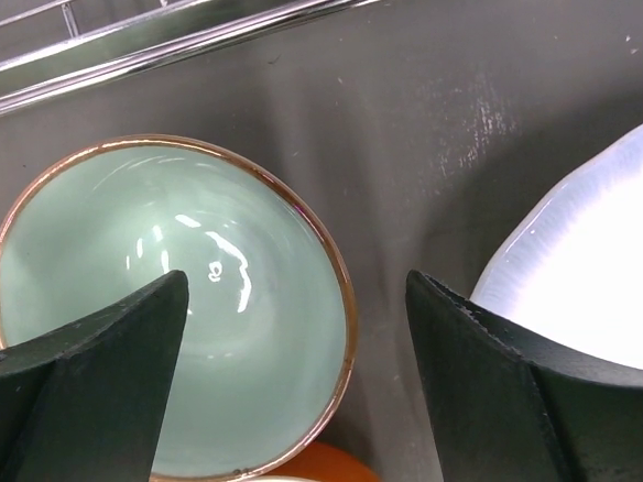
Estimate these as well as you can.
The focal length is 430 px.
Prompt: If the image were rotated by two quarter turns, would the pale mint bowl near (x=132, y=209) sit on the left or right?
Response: Right

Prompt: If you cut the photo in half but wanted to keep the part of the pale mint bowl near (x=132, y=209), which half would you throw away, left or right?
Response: Right

